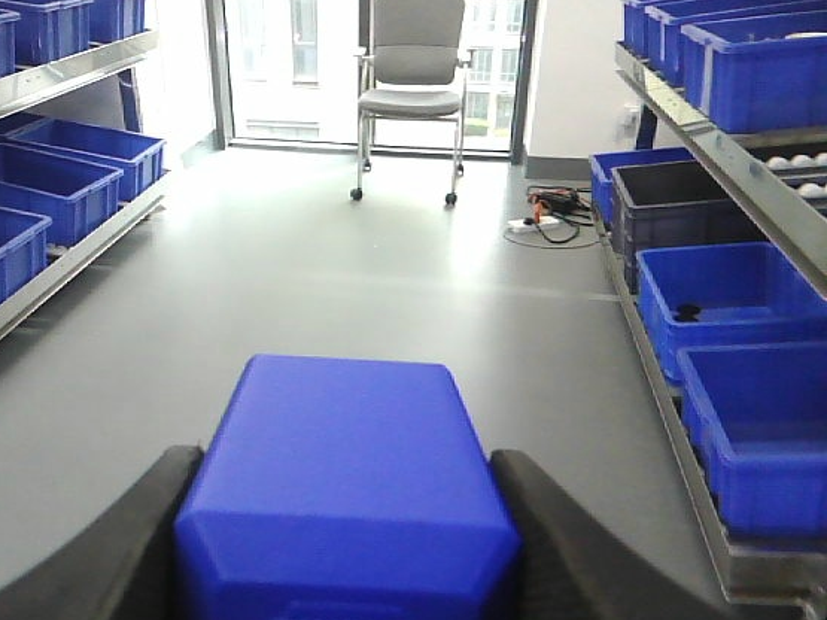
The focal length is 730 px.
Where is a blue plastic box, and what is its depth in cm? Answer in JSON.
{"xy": [347, 540], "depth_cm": 9.2}
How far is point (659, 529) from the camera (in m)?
1.523
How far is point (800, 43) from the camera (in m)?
1.269
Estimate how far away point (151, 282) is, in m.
2.635
